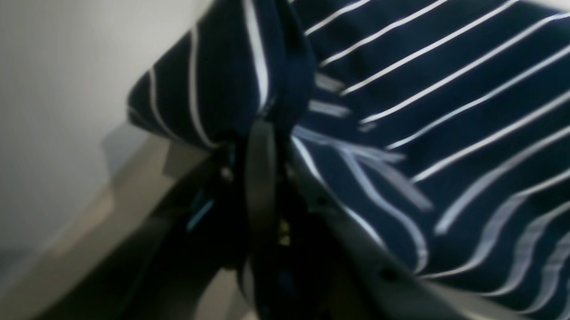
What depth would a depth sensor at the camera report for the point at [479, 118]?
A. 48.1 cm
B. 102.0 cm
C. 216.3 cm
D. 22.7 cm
D
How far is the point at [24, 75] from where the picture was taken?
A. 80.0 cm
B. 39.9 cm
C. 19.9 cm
C
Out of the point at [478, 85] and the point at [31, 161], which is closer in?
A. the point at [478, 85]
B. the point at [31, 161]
B
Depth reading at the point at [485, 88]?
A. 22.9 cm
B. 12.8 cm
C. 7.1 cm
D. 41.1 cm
A
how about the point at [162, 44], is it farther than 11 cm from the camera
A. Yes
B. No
A
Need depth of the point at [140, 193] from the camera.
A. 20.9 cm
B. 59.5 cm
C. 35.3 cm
A
